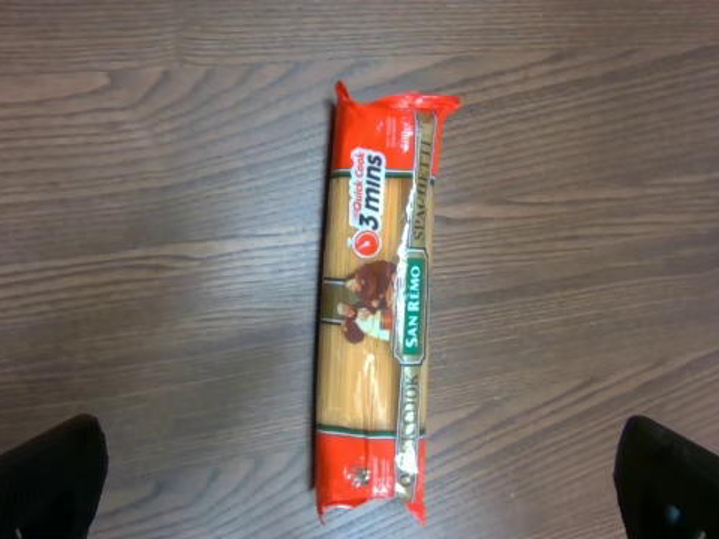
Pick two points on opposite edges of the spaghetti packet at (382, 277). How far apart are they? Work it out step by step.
Real span ≈ 28.5 cm
Endpoints: (364, 502), (398, 96)
Apparent span = sqrt((398 - 364)^2 + (502 - 96)^2) = 407 px
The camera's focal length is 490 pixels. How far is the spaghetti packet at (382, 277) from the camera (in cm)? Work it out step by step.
Distance from the camera = focal length * real span / apparent span = 490 * 28.5 / 407 = 34.3 cm
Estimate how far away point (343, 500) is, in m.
0.333
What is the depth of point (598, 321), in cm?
42.4
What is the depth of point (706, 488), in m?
0.067
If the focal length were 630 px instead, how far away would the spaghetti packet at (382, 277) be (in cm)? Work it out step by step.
Distance from the camera = focal length * real span / apparent span = 630 * 28.5 / 407 = 44.1 cm
